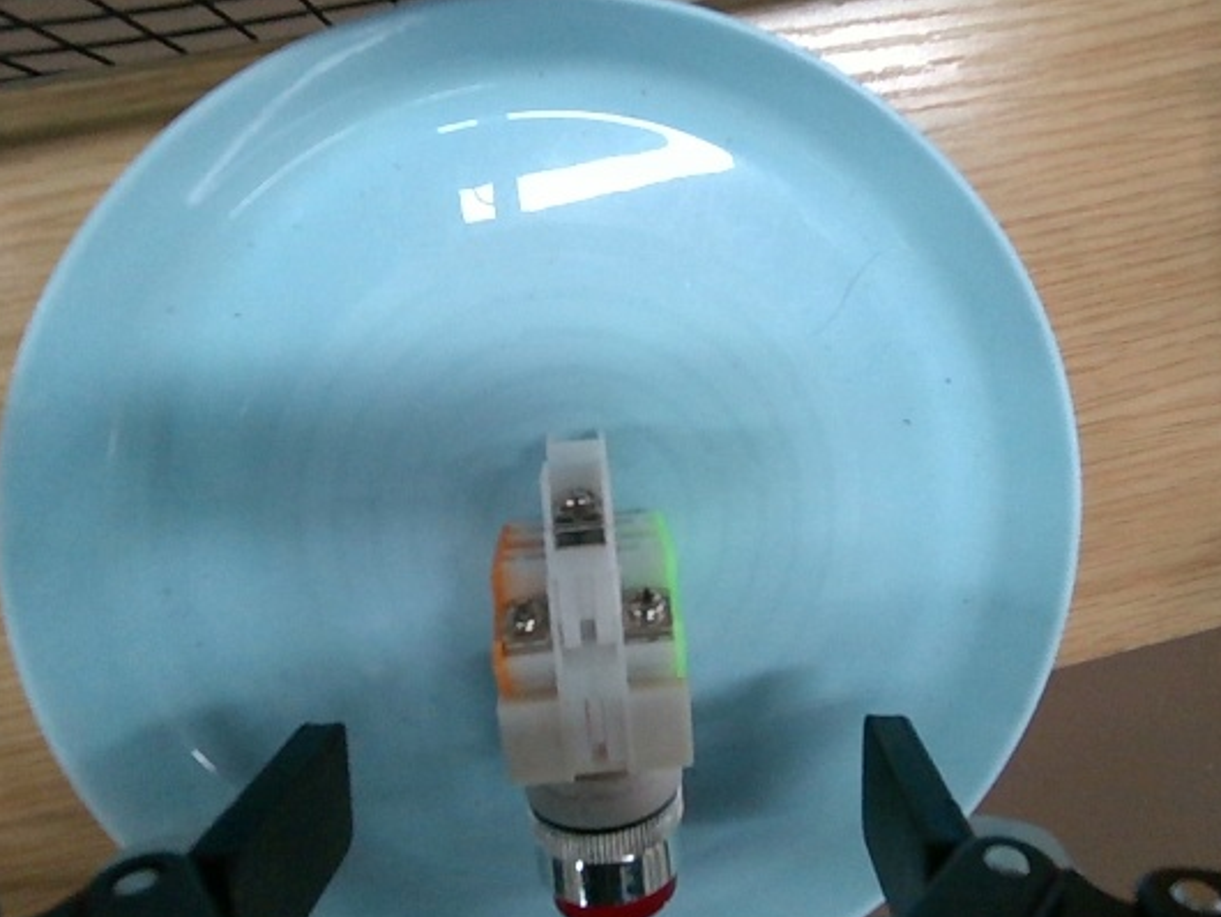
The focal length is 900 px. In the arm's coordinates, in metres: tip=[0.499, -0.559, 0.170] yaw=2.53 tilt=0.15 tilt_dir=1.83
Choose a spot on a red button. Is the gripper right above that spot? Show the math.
Red button: pixel (588, 673)
Spot straight below the gripper: (610, 741)
Gap right in the picture ≈ -0.003 m
Gap up in the picture ≈ 0.026 m
Picture right, in the arm's axes = (cos(yaw), sin(yaw)) = (cos(2.53), sin(2.53)) = (-0.819, 0.574)
Picture up, in the arm's axes = (-sin(yaw), cos(yaw)) = (-0.574, -0.819)
Move = gap right × picture right + gap up × picture up = -0.003 × (-0.819, 0.574) + 0.026 × (-0.574, -0.819) = (-0.012, -0.023) m
Target = tip + move = (0.499, -0.559) + (-0.012, -0.023) = (0.487, -0.582) m
Distance to move = √((-0.012)² + (-0.023)²) = 0.026 m
Lined up (within 0.02 m)? 0.026 ≥ 0.02, so no
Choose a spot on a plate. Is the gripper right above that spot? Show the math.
Plate: pixel (268, 374)
Spot straight below the gripper: (610, 741)
Gap right in the picture ≈ -0.059 m
Gap up in the picture ≈ 0.069 m
Picture right, in the arm's axes = (cos(yaw), sin(yaw)) = (cos(2.53), sin(2.53)) = (-0.819, 0.574)
Picture up, in the arm's axes = (-sin(yaw), cos(yaw)) = (-0.574, -0.819)
Move = gap right × picture right + gap up × picture up = -0.059 × (-0.819, 0.574) + 0.069 × (-0.574, -0.819) = (0.009, -0.090) m
Target = tip + move = (0.499, -0.559) + (0.009, -0.090) = (0.508, -0.649) m
Distance to move = √(0.009² + (-0.090)²) = 0.090 m
Lined up (within 0.02 m)? 0.090 ≥ 0.02, so no
